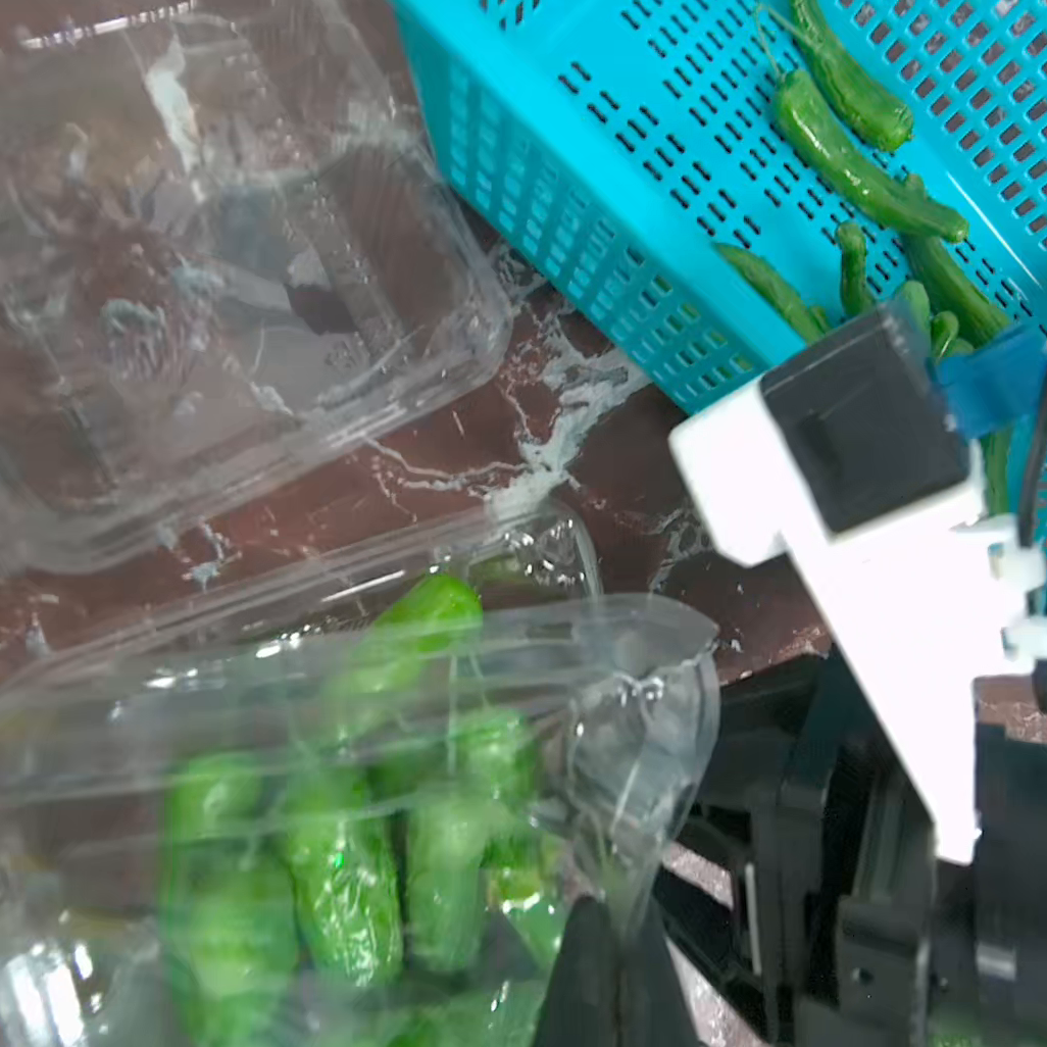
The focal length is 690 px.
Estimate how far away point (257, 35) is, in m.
0.241
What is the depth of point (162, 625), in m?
0.208
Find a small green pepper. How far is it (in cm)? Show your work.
Location: (882, 198)
Edges: (777, 90), (932, 235)
Apparent span = √((932 − 777)² + (235 − 90)²) = 212 px
True span ≈ 9.2 cm
Distance = focal length × true span / apparent span = 690 × 9.2 / 212 = 29.9 cm
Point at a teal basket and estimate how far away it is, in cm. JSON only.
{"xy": [589, 49], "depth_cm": 28.3}
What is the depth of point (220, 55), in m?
0.236
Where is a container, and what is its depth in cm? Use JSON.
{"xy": [93, 190], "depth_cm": 21.7}
